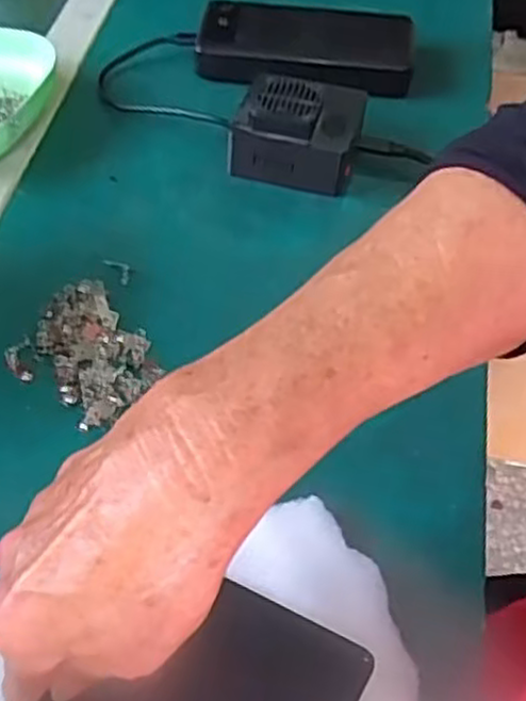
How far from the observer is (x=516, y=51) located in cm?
131.3

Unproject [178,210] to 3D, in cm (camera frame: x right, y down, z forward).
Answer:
(-5.5, -8.4, 50.3)

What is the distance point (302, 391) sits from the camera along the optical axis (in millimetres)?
222

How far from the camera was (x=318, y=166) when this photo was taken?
1.688ft

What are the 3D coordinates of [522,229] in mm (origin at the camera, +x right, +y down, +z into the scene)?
(74, -33, 241)

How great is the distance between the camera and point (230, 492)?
21.3 cm

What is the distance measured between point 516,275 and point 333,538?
15.8 cm

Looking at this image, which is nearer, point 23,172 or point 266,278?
point 266,278

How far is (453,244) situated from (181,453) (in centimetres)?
10.0

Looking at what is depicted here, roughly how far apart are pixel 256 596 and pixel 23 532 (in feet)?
0.38

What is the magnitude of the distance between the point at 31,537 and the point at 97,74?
1.453 ft

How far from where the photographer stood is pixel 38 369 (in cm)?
41.4

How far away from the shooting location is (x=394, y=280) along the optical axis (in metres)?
0.24

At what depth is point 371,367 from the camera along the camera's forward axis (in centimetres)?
22.9

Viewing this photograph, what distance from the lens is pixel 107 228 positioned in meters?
0.49

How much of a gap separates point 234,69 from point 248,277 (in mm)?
196

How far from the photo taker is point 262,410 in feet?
0.72

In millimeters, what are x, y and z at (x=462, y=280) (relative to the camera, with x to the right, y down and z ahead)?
(57, -18, 238)
